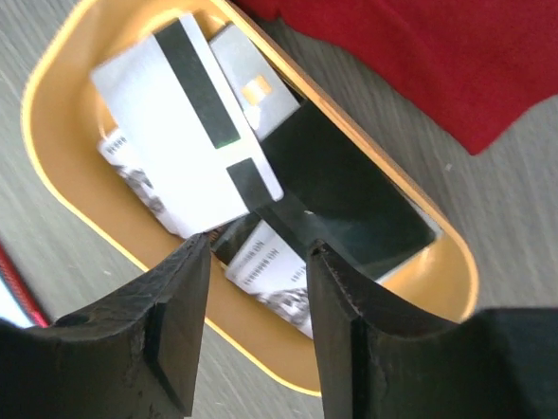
Operator: x, y, z in centimeters of the tucked VIP card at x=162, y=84 relative to the camera (x right, y down, z forward)?
Robot: [-4.3, -4.7, 17.2]
